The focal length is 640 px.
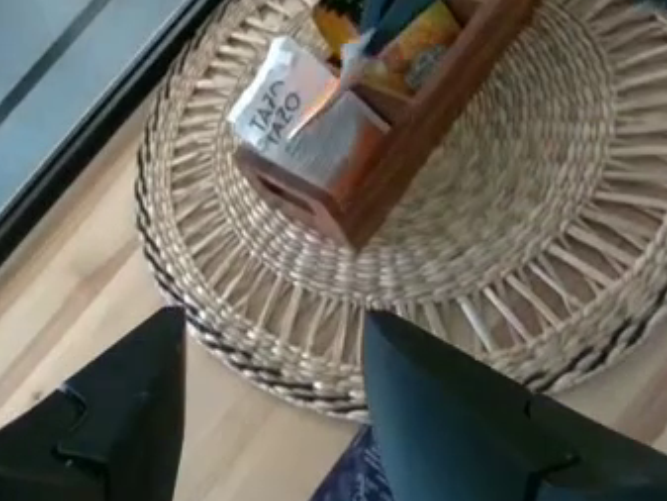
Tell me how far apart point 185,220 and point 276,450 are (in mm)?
171

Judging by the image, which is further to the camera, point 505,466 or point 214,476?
point 214,476

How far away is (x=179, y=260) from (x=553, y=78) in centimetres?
26.4

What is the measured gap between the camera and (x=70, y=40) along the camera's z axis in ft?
6.308

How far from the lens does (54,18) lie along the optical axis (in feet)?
6.527

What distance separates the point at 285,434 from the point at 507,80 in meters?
0.256

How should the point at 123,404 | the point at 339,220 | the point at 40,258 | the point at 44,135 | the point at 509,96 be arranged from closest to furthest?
the point at 123,404 < the point at 339,220 < the point at 509,96 < the point at 40,258 < the point at 44,135

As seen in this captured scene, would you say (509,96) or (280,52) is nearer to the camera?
(280,52)

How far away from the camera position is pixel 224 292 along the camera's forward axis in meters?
0.413

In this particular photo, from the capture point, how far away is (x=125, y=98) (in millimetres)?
495

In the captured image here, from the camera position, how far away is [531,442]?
0.225ft

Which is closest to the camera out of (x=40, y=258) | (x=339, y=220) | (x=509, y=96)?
(x=339, y=220)

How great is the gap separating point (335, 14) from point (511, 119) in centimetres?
12.5

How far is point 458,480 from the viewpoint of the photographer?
77 mm

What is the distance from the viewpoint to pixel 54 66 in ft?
6.228

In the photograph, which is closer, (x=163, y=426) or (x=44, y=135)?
(x=163, y=426)

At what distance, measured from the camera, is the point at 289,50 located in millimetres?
374

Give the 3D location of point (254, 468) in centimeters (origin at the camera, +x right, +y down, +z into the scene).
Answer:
(-4.6, 12.5, 37.0)

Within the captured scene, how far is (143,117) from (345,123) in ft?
0.637

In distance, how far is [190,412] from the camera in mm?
393

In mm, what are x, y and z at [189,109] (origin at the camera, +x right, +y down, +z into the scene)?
(-112, -109, 483)

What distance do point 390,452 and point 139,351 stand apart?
3.9 centimetres

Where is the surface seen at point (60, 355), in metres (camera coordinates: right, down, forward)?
(-0.194, 0.075, 0.433)
